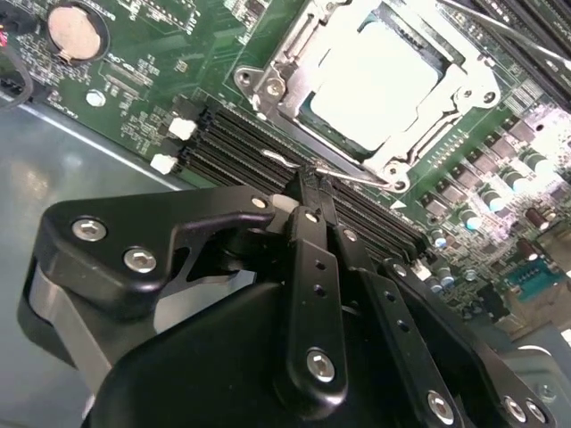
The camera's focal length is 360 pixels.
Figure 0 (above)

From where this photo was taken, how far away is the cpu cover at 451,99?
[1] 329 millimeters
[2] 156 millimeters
[2]
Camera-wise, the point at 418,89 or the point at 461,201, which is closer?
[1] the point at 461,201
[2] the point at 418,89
[2]
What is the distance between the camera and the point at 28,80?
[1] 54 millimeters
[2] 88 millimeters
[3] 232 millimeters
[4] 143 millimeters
[4]
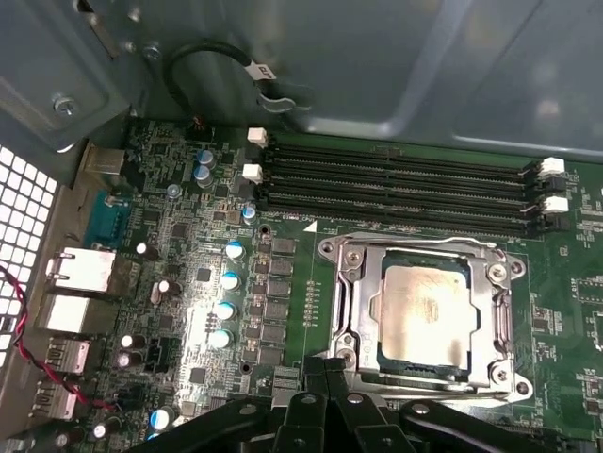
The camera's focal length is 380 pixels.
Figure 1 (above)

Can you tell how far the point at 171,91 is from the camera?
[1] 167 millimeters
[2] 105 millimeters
[1]
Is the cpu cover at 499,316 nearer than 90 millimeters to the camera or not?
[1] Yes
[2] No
[2]
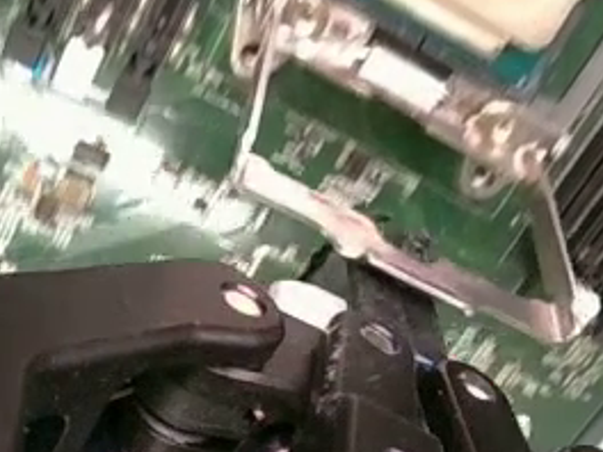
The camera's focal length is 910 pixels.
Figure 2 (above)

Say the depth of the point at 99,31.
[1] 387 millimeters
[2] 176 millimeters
[2]
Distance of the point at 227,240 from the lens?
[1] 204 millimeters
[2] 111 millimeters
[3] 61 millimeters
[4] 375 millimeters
[1]
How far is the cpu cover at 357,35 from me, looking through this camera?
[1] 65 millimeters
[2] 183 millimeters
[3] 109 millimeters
[2]
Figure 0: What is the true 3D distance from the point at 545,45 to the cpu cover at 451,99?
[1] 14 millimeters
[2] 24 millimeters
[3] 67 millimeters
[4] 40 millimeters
[4]
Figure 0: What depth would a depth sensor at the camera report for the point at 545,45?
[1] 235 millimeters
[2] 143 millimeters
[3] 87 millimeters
[2]
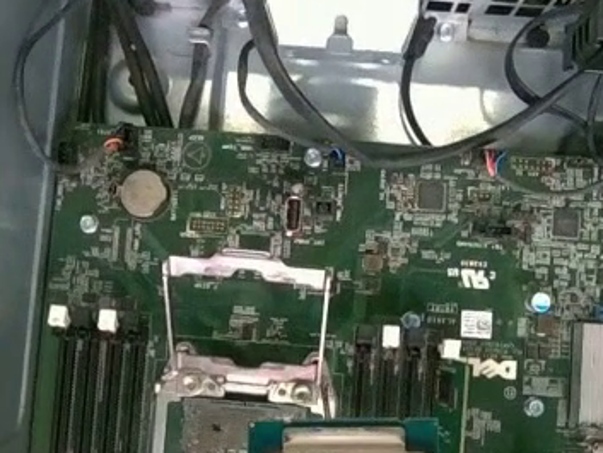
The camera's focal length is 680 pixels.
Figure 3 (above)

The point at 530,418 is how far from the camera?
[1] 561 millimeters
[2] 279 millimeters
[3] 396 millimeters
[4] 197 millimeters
[2]
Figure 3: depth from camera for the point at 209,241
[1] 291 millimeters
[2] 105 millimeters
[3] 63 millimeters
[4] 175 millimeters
[1]
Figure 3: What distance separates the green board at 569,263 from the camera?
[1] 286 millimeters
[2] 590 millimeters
[1]
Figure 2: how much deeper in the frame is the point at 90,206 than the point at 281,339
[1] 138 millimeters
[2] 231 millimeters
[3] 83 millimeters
[3]
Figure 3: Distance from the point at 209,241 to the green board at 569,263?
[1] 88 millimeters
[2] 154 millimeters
[2]
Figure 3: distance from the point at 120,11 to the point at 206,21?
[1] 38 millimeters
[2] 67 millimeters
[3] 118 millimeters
[1]
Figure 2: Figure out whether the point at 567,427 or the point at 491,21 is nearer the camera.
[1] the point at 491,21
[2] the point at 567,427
[1]
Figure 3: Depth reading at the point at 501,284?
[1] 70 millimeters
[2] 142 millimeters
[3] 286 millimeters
[3]
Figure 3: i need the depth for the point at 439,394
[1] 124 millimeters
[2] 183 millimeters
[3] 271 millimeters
[3]
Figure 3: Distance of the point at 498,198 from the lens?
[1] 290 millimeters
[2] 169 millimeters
[1]
